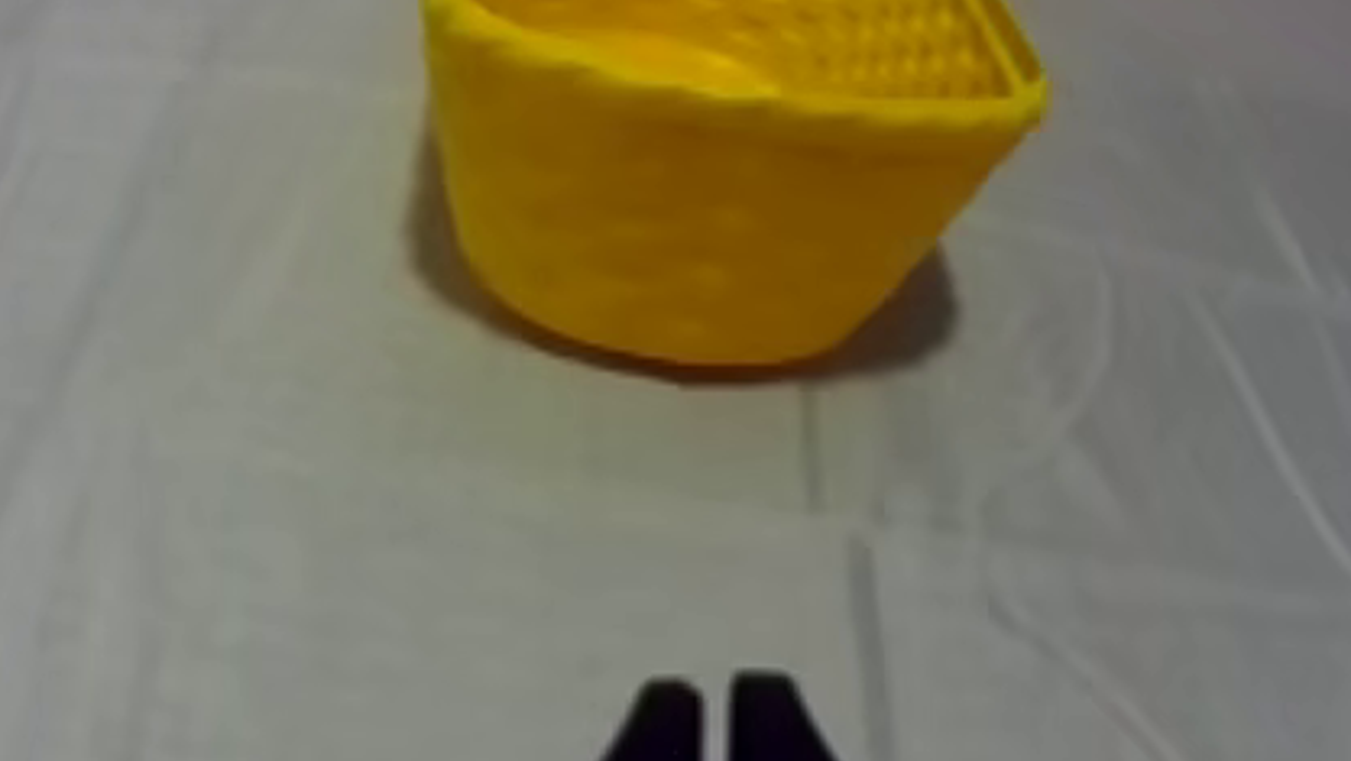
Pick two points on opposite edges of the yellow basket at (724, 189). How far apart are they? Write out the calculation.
Real size ≈ 16.0 cm
Opposite edges: (435, 119), (1035, 119)
Size in the image = 1035 − 435 = 600 px
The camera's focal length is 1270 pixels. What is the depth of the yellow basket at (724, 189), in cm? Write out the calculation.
Distance from the camera = focal length × real size / size in the image = 1270 × 16.0 / 600 = 33.9 cm
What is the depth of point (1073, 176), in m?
0.518
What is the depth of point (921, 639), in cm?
33.2
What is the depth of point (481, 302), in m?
0.370
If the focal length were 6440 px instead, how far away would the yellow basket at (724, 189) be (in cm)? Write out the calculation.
Distance from the camera = focal length × real size / size in the image = 6440 × 16.0 / 600 = 171.7 cm
